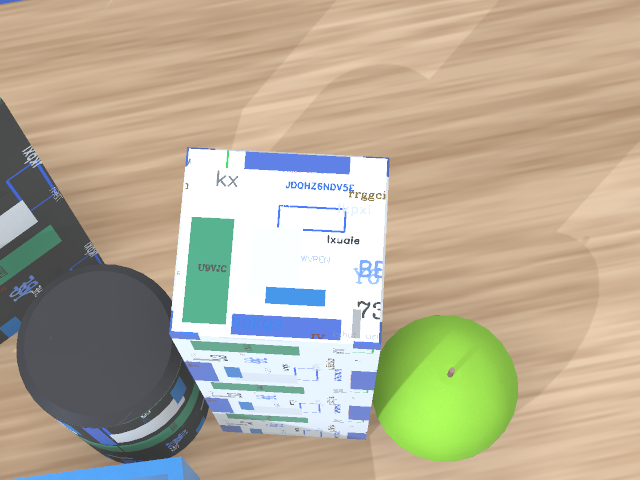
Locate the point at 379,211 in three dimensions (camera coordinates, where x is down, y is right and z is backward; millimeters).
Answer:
(-9, 20, -419)

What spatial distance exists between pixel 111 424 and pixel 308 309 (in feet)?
0.398

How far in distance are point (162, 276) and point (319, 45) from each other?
14.8 centimetres

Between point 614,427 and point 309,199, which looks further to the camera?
point 614,427

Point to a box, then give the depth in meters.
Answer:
(282, 288), 0.412 meters

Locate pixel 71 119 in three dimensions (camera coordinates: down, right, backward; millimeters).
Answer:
(-62, -128, -656)

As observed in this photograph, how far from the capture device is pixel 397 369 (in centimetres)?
56.0

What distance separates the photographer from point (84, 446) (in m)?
0.606

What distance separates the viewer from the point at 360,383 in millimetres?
470

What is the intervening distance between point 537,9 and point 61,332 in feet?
1.050

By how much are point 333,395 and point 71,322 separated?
4.21 inches

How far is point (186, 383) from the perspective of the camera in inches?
20.60

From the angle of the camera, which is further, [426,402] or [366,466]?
[366,466]

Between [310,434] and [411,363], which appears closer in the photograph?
[411,363]

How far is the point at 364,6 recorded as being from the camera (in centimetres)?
67.4

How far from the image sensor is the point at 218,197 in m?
0.422

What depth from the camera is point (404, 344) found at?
1.855 ft

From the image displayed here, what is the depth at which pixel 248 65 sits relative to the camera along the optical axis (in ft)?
2.180
